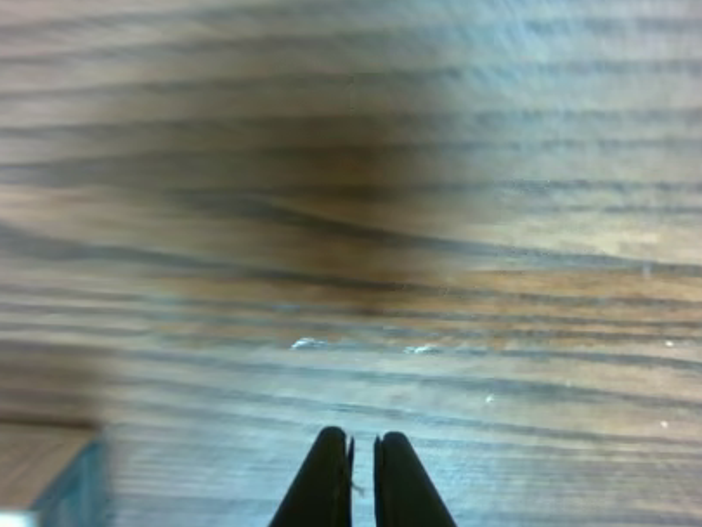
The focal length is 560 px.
In this picture, how far from the camera is the spot at pixel (101, 455)?
1) 70 millimetres
2) 134 millimetres
3) 487 millimetres
4) 255 millimetres
2
How far away from the viewer does the spot at pixel (673, 156) sit?
1) 111 millimetres
2) 218 millimetres
3) 429 millimetres
1
From where this photo was taken, how far away is the spot at pixel (247, 449)?
1) 198 millimetres
2) 132 millimetres
2
How far into the scene is the spot at pixel (181, 283), counting from the camera?
1) 53 millimetres
2) 122 millimetres
3) 185 millimetres
4) 81 millimetres
2
the depth at the spot at pixel (633, 153)?
1) 111 millimetres
2) 205 millimetres
1
I want to know how far the spot at pixel (609, 241) is from the camera.
1) 49 millimetres
2) 116 millimetres
3) 75 millimetres
2
